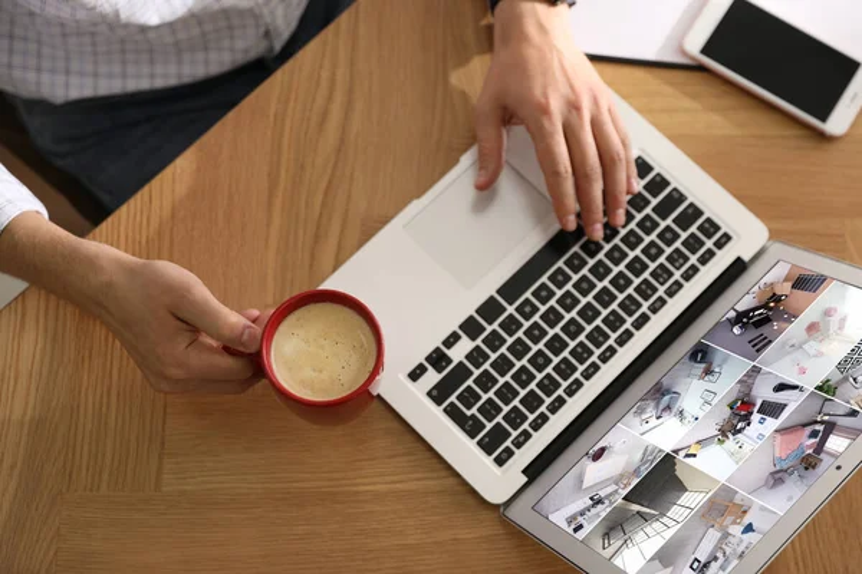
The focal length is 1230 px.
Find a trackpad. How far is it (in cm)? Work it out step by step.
Pixel: (479, 224)
Endpoints: (423, 248), (543, 195)
Size in pixels = sqrt((543 - 423)**2 + (248 - 195)**2) = 131 px
Actual size ~ 11.1 cm
Depth = focal length * actual size / size in pixels = 1230 * 11.1 / 131 = 104.2 cm
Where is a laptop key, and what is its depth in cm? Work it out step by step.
Pixel: (539, 264)
Endpoints: (500, 297), (579, 227)
Size in pixels = sqrt((579 - 500)**2 + (297 - 227)**2) = 106 px
Actual size ~ 8.9 cm
Depth = focal length * actual size / size in pixels = 1230 * 8.9 / 106 = 103.3 cm
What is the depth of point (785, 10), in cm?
110.1
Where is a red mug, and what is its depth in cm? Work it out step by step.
Pixel: (329, 405)
Endpoints: (293, 296), (345, 421)
Size in pixels = sqrt((345 - 293)**2 + (421 - 296)**2) = 135 px
Actual size ~ 9.9 cm
Depth = focal length * actual size / size in pixels = 1230 * 9.9 / 135 = 90.2 cm
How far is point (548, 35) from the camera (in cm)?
107.0
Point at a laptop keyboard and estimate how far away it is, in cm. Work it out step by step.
Pixel: (566, 317)
Endpoints: (451, 421), (696, 205)
Size in pixels = sqrt((696 - 451)**2 + (421 - 205)**2) = 327 px
Actual size ~ 27.0 cm
Depth = focal length * actual size / size in pixels = 1230 * 27.0 / 327 = 101.6 cm
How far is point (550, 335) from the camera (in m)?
1.013
